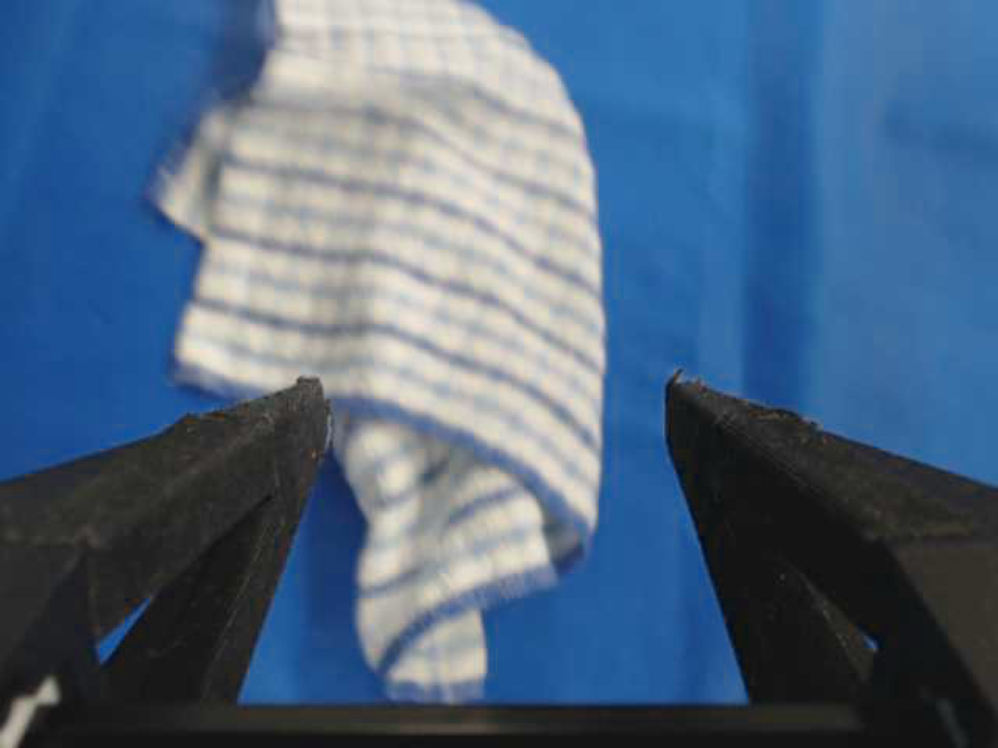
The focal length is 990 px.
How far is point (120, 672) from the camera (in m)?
0.122
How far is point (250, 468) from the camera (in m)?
0.131
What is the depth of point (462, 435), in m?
0.330
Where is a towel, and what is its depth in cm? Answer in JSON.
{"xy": [390, 201], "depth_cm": 36.1}
